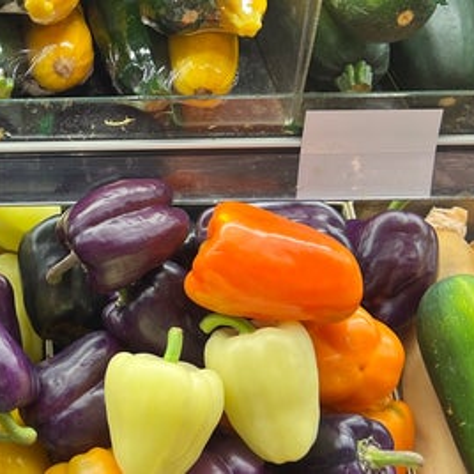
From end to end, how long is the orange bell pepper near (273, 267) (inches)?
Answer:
About 3.9 inches.
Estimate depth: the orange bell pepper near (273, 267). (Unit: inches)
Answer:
About 40.4 inches.
